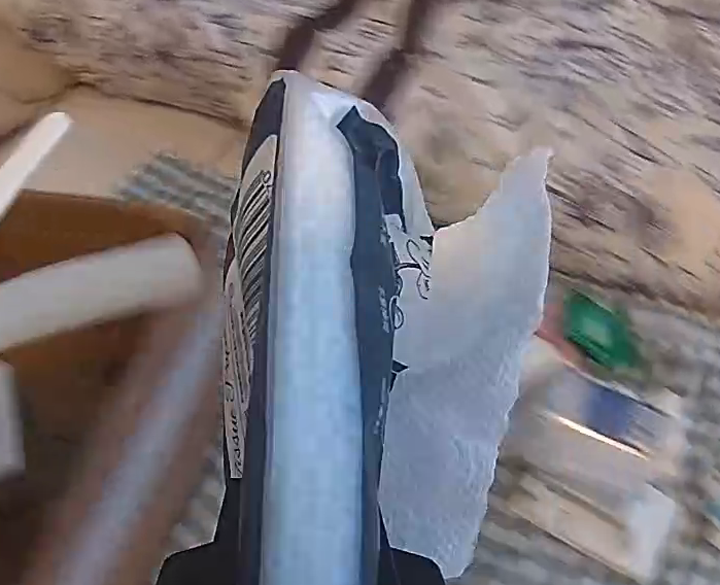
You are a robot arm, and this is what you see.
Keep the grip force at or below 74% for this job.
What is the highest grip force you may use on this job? The highest grip force I may use is 74%.
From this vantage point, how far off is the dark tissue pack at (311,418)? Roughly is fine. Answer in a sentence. It's roughly 9 cm from the lens.
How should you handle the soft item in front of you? Gently, without squashing or tearing it.
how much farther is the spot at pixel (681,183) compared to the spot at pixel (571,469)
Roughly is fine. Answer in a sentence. I'd say 9 cm.
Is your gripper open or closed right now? It seems to be closed around something, but the jaws are mostly hidden, so I can't be certain.
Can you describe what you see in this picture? A dark pack of tissues with a white tissue sticking out is close to the camera, in front of a blurred background with patterned fabric, a brown surface, white objects and something green.
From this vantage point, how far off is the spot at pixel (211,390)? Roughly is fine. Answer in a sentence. I'd estimate 40 cm.
